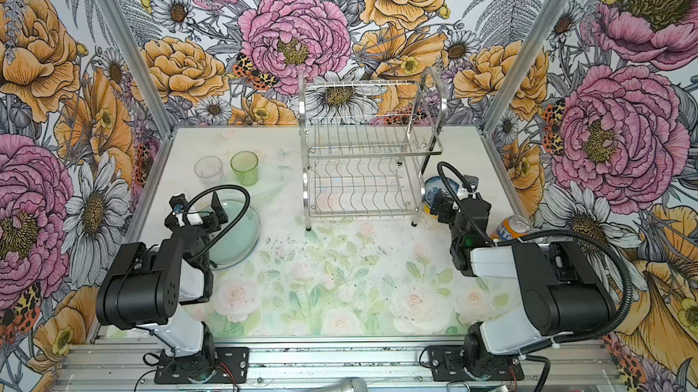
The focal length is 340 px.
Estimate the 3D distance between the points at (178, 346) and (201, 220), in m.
0.286
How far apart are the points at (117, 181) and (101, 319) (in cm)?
60.6
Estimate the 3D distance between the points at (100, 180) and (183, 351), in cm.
52.3
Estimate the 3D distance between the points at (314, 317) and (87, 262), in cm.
58.1
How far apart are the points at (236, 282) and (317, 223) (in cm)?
27.1
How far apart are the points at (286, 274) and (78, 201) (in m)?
0.541
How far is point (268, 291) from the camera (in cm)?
86.5
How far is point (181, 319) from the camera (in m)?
0.581
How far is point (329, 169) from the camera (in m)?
1.057
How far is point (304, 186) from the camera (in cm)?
90.1
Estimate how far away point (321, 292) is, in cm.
86.3
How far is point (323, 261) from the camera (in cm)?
91.7
